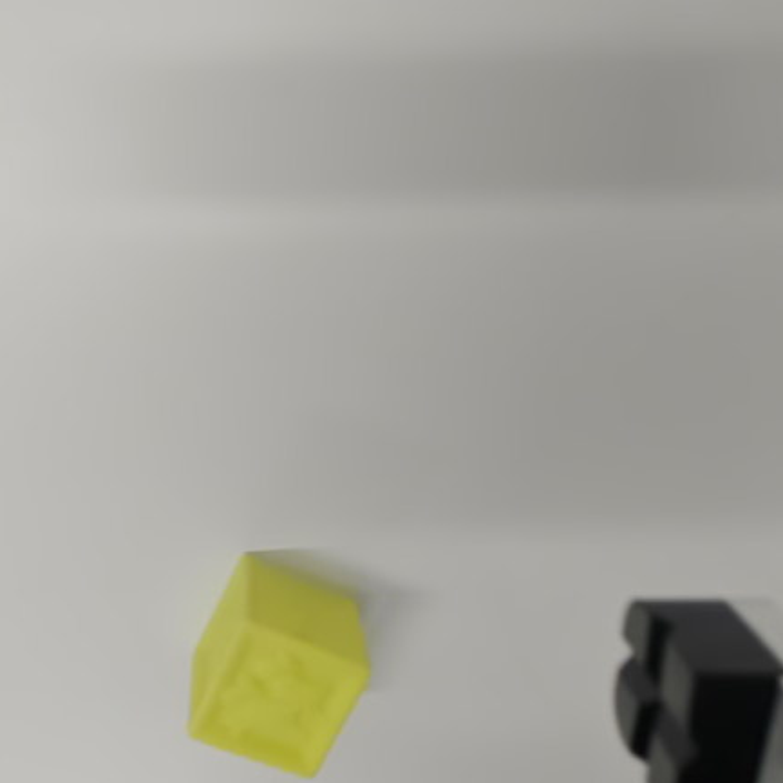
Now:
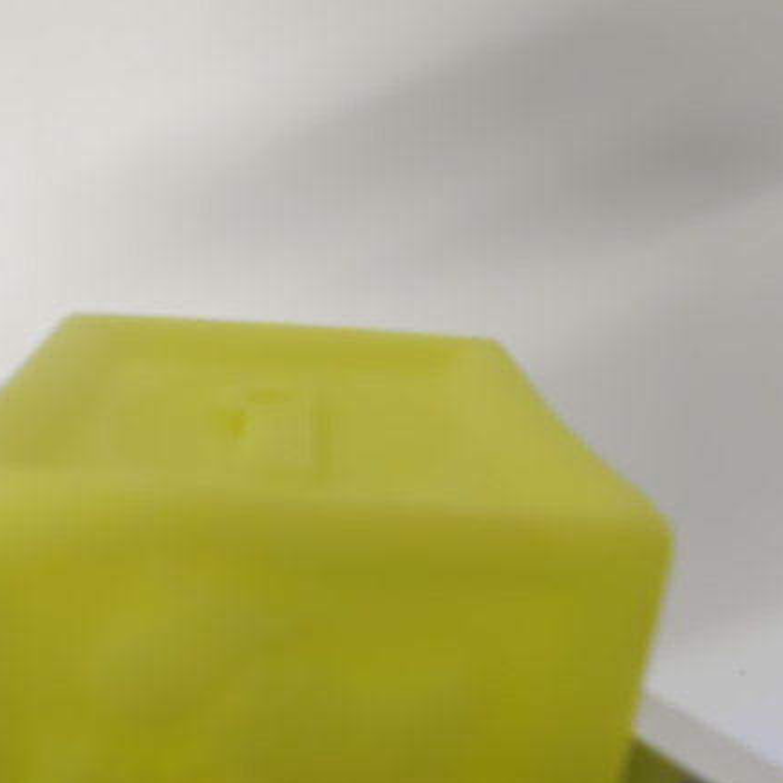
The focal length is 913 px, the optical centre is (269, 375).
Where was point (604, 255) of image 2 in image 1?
[505, 695]
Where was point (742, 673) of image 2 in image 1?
out of view
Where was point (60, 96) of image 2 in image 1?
[163, 469]
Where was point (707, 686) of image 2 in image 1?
out of view
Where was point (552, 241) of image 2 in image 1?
[473, 674]
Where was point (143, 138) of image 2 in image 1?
[213, 515]
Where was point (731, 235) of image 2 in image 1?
[593, 710]
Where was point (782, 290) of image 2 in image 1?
[613, 753]
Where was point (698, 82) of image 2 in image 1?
[608, 610]
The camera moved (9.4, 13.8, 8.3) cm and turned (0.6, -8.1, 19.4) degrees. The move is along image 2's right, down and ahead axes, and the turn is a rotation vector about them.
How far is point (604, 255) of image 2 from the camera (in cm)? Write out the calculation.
Same point in image 1: (505, 695)
Lens distortion: small
With the camera's turn undone = (505, 695) rotated by (-0.6, 8.1, -19.4) degrees = (750, 599)
Parallax in y = 599 - 255 = 344 px
Pixels from centre = 599 - 375 = 224 px
Depth = (focal length * move down - pixels from centre * move ahead) / parallax = (913 * 13.8 - 224 * 8.3) / 344 = (12599.4 - 1859.2) / 344 = 10740.2 / 344 = 31.2 cm
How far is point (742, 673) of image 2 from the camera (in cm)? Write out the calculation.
Same point in image 1: out of view, so can't triangulate
Depth by eye ≈ 36.3 cm
